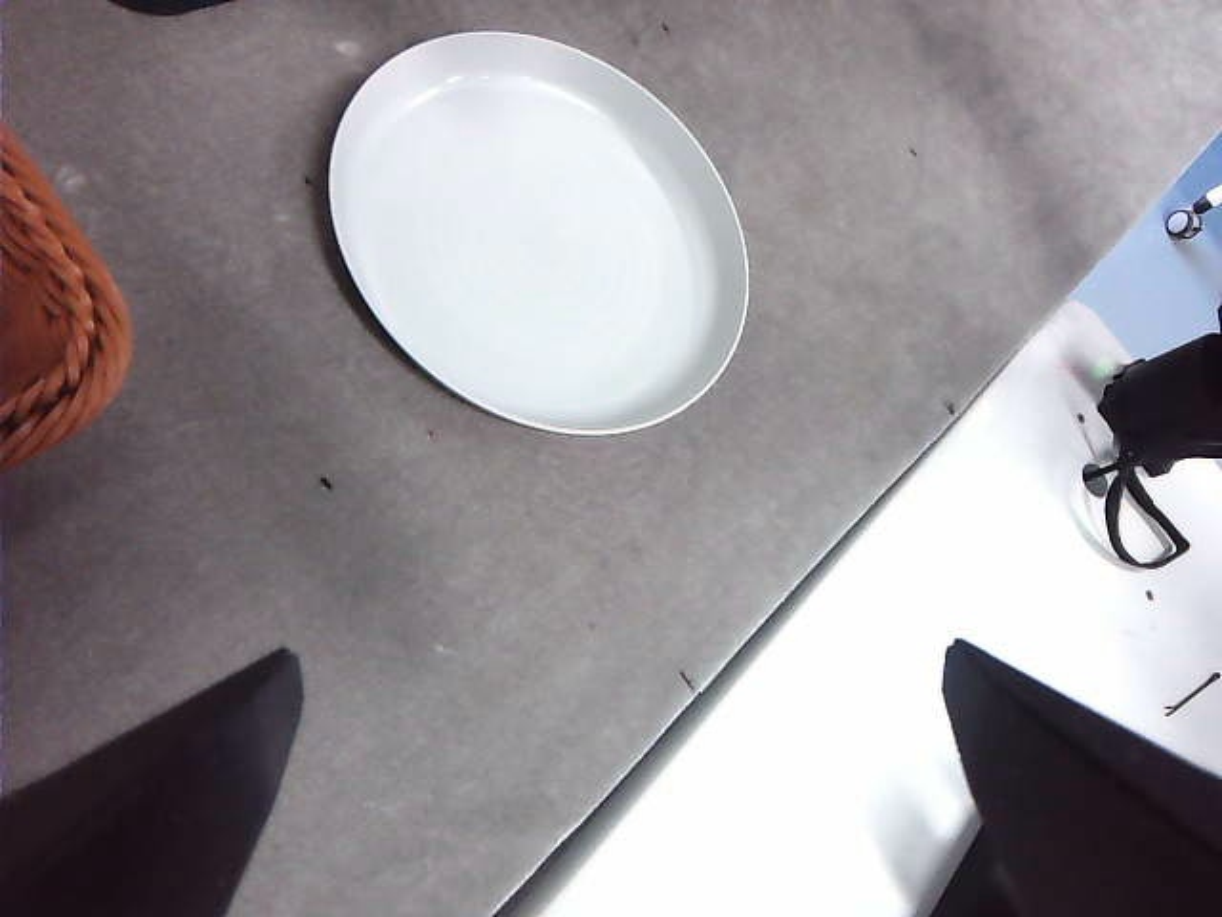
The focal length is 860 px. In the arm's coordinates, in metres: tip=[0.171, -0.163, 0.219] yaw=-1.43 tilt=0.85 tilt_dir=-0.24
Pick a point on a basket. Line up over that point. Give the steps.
Basket: pixel (65, 323)
Going straight down, the gripper lands at: (402, 770)
Error right in the picture ≈ -0.110 m
Error up in the picture ≈ 0.106 m
Picture right, in the arm's axes = (cos(yaw), sin(yaw)) = (cos(-1.43), sin(-1.43)) = (0.140, -0.990)
Picture up, in the arm's axes = (-sin(yaw), cos(yaw)) = (0.990, 0.140)
Move = error right × picture right + error up × picture up = -0.110 × (0.140, -0.990) + 0.106 × (0.990, 0.140) = (0.090, 0.124) m
Goal = tip + move = (0.171, -0.163) + (0.090, 0.124) = (0.261, -0.039) m
Length of the move = √(0.090² + 0.124²) = 0.153 m
Lined up already (within 0.02 m)? 0.153 ≥ 0.02, so no
